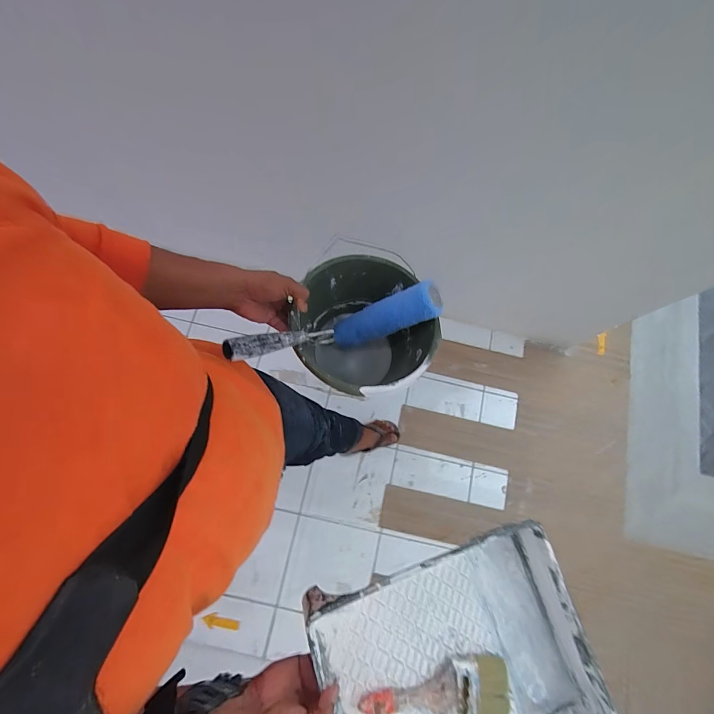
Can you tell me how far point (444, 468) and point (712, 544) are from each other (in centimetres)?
101.3

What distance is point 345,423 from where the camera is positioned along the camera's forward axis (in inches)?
46.74

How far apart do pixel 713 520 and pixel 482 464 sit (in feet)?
2.848

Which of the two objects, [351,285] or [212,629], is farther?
[212,629]

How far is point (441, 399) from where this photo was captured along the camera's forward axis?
139.5cm

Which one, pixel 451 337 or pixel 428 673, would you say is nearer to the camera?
pixel 428 673

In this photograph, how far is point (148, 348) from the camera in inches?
9.22

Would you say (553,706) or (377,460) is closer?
(553,706)

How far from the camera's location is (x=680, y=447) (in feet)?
4.447

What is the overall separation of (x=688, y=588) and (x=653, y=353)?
0.854 metres

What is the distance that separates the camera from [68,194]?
15.61 inches

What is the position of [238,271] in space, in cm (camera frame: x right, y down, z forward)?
(-16.6, -12.0, 49.6)

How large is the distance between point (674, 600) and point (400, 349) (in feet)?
4.788

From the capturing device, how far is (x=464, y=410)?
1.395 m

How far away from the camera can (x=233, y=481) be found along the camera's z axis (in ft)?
1.041

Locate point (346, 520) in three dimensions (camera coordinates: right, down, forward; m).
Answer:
(-0.038, 0.590, 1.282)

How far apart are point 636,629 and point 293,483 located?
4.171 ft

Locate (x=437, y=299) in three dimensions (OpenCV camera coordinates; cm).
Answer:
(13.1, -9.3, 57.9)

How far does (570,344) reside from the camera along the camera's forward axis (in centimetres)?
141.8

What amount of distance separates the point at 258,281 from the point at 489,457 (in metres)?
1.174

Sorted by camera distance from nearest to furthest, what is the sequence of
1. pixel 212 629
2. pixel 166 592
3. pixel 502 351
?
pixel 166 592, pixel 212 629, pixel 502 351

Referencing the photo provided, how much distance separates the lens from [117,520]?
0.653 ft

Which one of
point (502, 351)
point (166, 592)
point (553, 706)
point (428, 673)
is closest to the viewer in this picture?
point (166, 592)
